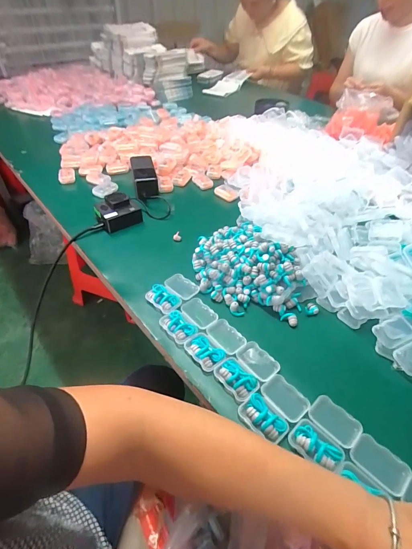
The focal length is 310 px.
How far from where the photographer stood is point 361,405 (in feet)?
1.333

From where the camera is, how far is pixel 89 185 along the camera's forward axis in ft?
2.507

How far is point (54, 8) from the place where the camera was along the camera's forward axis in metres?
1.866

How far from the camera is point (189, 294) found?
0.499 meters

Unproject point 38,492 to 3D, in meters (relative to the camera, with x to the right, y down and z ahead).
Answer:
(-0.112, 0.146, 0.205)

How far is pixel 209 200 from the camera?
0.719m

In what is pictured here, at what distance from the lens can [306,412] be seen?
36.3 centimetres

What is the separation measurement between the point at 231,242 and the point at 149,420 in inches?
13.34

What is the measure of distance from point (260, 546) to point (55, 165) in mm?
1103

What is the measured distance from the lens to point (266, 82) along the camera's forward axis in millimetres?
1487

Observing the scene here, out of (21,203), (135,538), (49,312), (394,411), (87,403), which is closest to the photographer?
(87,403)

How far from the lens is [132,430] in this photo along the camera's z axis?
0.234 m

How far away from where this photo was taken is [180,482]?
0.798ft

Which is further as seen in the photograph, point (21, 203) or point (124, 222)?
point (21, 203)

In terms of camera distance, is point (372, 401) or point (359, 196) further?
point (359, 196)

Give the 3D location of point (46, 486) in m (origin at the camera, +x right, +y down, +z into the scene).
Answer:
(-0.108, 0.143, 0.207)

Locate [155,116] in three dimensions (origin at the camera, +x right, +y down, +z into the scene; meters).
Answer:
(-0.172, -0.542, 1.046)

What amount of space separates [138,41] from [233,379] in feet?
5.173

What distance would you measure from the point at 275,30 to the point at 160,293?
136.2 cm

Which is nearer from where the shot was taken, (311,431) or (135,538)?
(311,431)

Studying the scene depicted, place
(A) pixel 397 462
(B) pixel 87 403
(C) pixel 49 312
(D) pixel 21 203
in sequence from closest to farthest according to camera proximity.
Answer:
(B) pixel 87 403
(A) pixel 397 462
(C) pixel 49 312
(D) pixel 21 203

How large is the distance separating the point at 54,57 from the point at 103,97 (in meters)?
0.779

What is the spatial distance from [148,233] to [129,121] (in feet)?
1.945
